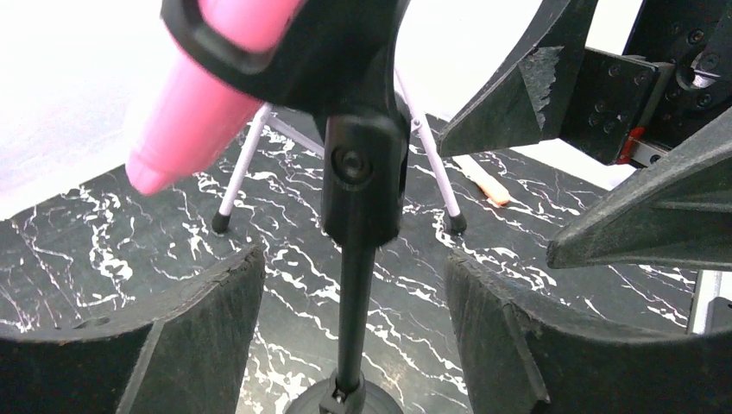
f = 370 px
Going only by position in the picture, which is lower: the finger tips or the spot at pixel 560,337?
the spot at pixel 560,337

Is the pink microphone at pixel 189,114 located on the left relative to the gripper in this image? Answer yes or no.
yes

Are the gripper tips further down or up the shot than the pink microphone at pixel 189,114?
down

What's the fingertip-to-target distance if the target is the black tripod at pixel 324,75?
8.3 cm

